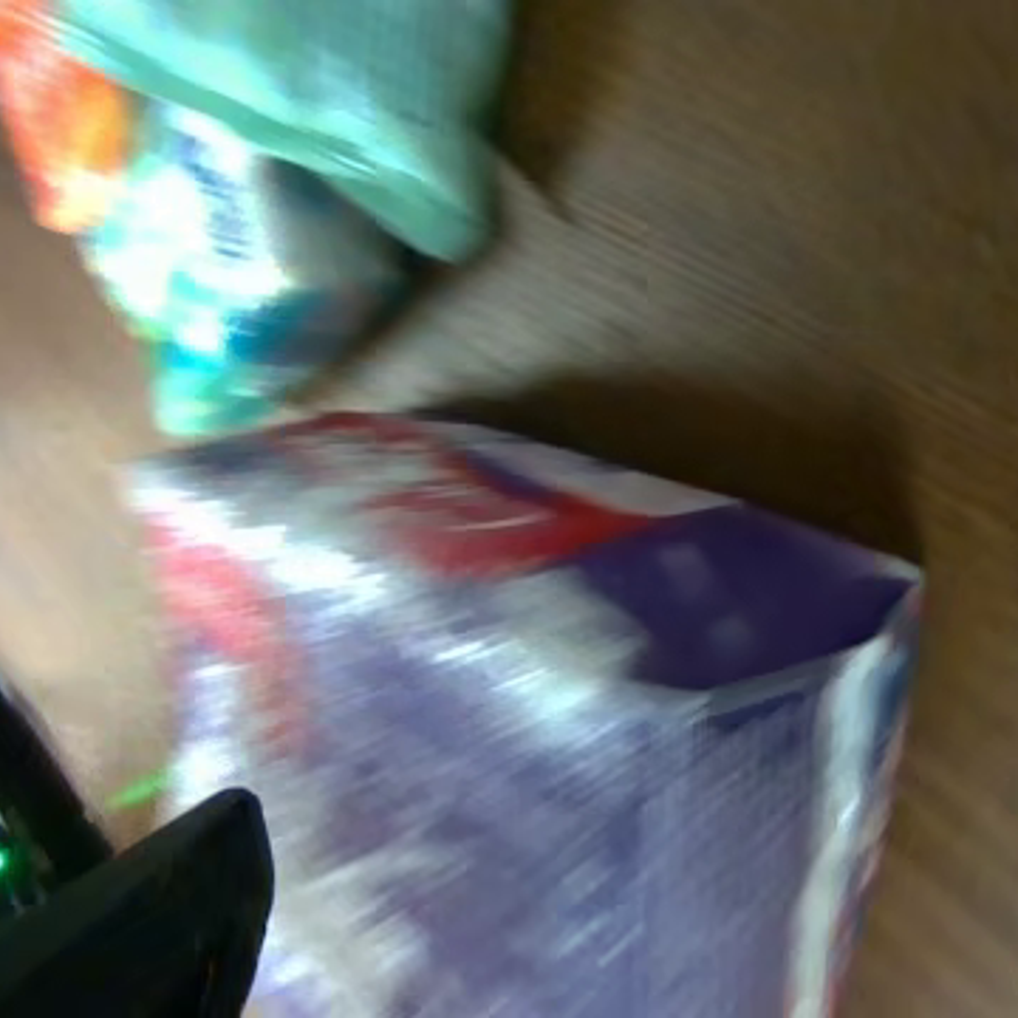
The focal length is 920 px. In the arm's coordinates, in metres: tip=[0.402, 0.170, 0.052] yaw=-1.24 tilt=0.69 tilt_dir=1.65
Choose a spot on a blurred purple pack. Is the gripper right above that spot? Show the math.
Blurred purple pack: at (535, 739)
Going straight down, the gripper lands at: (637, 842)
Gap right in the image ≈ -0.012 m
Gap up in the image ≈ 0.009 m
Image right, in the arm's axes = (cos(yaw), sin(yaw)) = (cos(-1.24), sin(-1.24)) = (0.325, -0.946)
Image up, in the arm's axes = (-sin(yaw), cos(yaw)) = (0.946, 0.325)
Move = gap right * image right + gap up * image up = -0.012 * (0.325, -0.946) + 0.009 * (0.946, 0.325) = (0.005, 0.014) m
New position = tip + move = (0.402, 0.170) + (0.005, 0.014) = (0.407, 0.184) m
Length of the move = sqrt(0.005^2 + 0.014^2) = 0.015 m
Lined up (within 0.02 m)? 0.015 < 0.02, so yes
